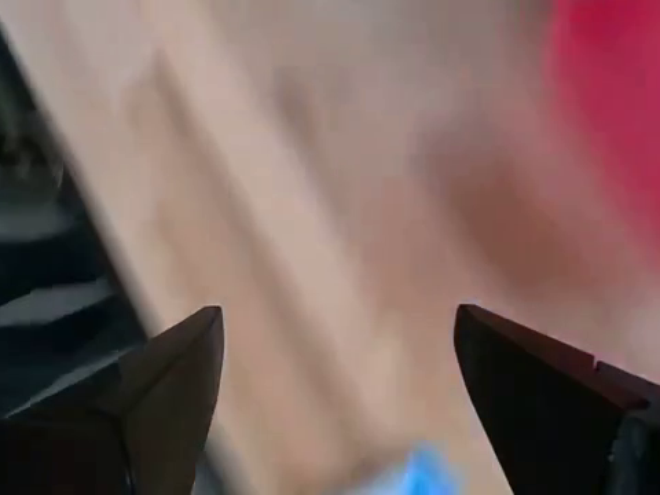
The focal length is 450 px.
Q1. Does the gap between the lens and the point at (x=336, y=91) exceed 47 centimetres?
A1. No

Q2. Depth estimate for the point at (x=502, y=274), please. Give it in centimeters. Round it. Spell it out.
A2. Twenty centimetres

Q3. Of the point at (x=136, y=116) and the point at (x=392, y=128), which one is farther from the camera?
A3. The point at (x=136, y=116)

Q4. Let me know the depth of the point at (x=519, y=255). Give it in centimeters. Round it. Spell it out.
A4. Twenty centimetres

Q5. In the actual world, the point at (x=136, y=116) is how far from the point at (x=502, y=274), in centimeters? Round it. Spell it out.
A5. Twenty-two centimetres

